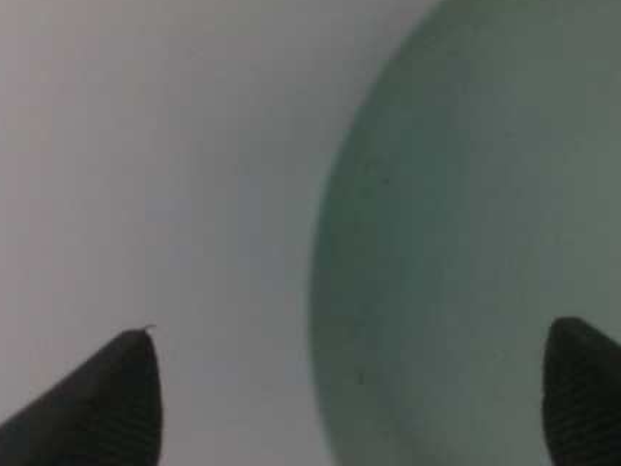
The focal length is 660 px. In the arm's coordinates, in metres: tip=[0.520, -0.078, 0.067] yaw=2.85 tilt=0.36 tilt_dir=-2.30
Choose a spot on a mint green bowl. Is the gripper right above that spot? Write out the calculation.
Mint green bowl: pixel (565, 177)
Spot straight below the gripper: (315, 315)
Gap right in the picture ≈ 0.067 m
Gap up in the picture ≈ 0.034 m
Picture right, in the arm's axes = (cos(yaw), sin(yaw)) = (cos(2.85), sin(2.85)) = (-0.958, 0.287)
Picture up, in the arm's axes = (-sin(yaw), cos(yaw)) = (-0.287, -0.958)
Move = gap right · picture right + gap up · picture up = 0.067 · (-0.958, 0.287) + 0.034 · (-0.287, -0.958) = (-0.074, -0.013) m
Target = tip + move = (0.520, -0.078) + (-0.074, -0.013) = (0.446, -0.091) m
Length of the move = √((-0.074)² + (-0.013)²) = 0.075 m
Lined up (within 0.02 m)? 0.075 ≥ 0.02, so no
